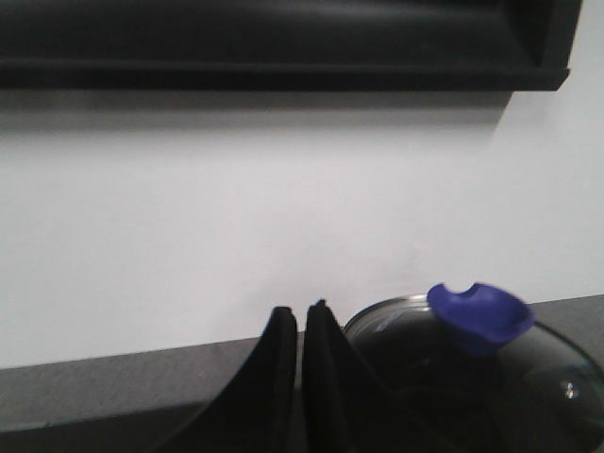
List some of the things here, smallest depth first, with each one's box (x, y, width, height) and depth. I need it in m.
- black round bowl: [344, 295, 260, 158]; 0.276 m
- purple object: [428, 283, 107, 74]; 0.285 m
- black shelf: [0, 0, 581, 91]; 0.399 m

